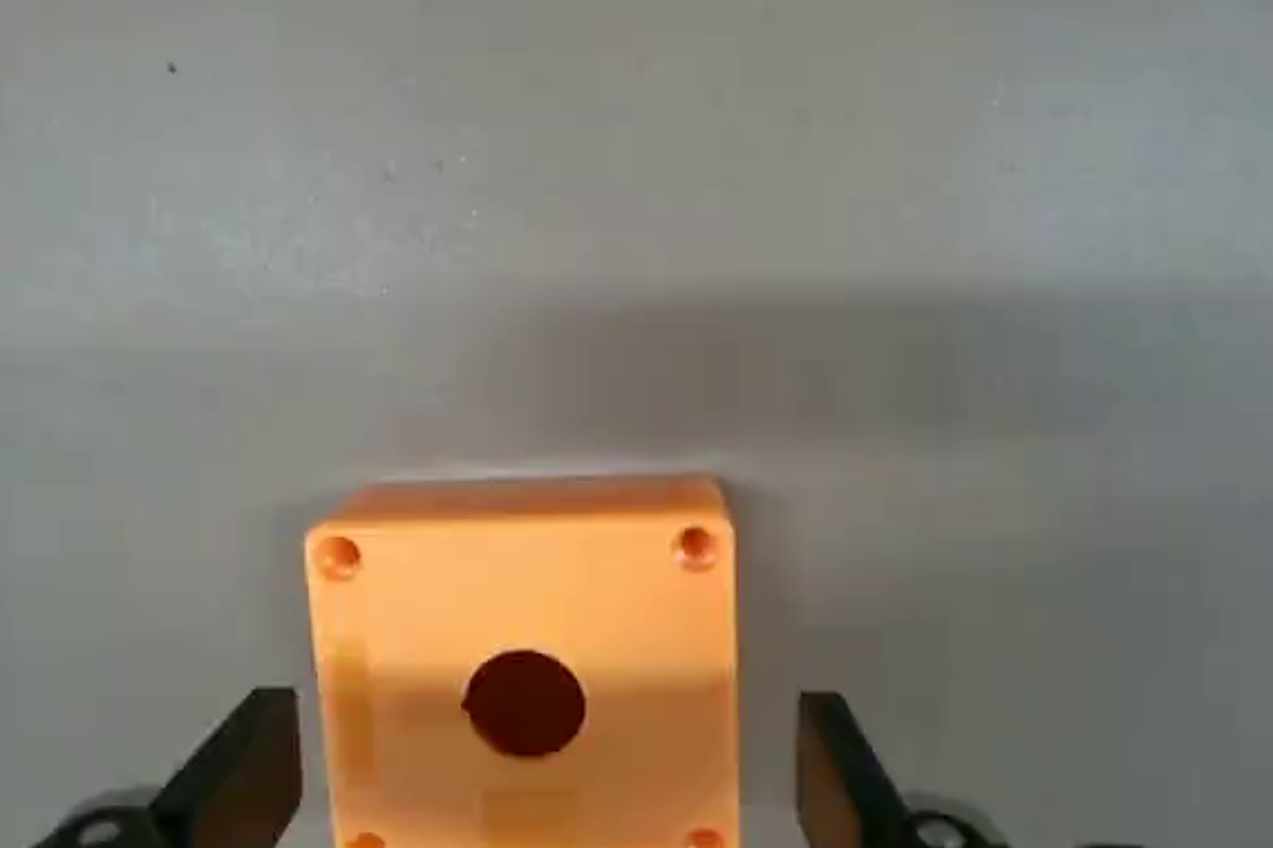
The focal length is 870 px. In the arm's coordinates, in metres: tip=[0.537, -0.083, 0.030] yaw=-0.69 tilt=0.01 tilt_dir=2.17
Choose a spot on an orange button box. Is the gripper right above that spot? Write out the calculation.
Orange button box: at (524, 670)
Going straight down, the gripper lands at: (555, 693)
Error right in the picture ≈ -0.005 m
Error up in the picture ≈ 0.003 m
Picture right, in the arm's axes = (cos(yaw), sin(yaw)) = (cos(-0.69), sin(-0.69)) = (0.771, -0.637)
Picture up, in the arm's axes = (-sin(yaw), cos(yaw)) = (0.637, 0.771)
Move = error right × picture right + error up × picture up = -0.005 × (0.771, -0.637) + 0.003 × (0.637, 0.771) = (-0.002, 0.005) m
New position = tip + move = (0.537, -0.083) + (-0.002, 0.005) = (0.535, -0.078) m
Length of the move = √((-0.002)² + 0.005²) = 0.005 m
Lined up (within 0.02 m)? 0.005 < 0.02, so yes
